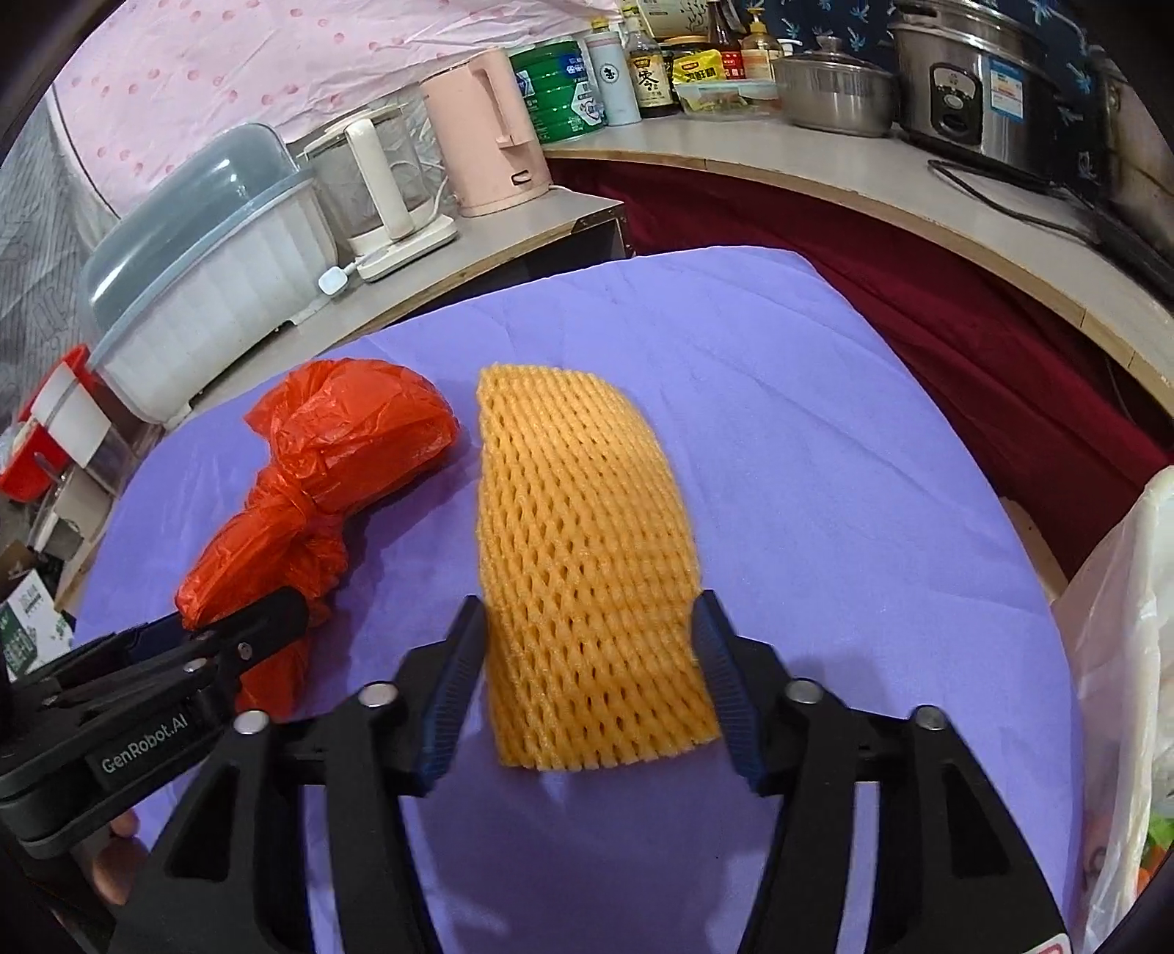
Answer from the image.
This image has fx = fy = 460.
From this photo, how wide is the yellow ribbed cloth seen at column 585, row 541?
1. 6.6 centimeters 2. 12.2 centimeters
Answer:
1
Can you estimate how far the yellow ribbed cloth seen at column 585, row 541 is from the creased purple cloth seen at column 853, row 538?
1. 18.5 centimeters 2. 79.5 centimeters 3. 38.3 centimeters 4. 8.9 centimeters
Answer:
4
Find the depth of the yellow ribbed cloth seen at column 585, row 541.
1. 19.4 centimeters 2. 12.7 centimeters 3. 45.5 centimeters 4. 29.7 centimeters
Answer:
2
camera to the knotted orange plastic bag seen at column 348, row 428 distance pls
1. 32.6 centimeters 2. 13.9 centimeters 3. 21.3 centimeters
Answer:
2
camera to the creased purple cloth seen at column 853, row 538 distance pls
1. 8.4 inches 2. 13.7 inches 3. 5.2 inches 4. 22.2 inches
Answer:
3
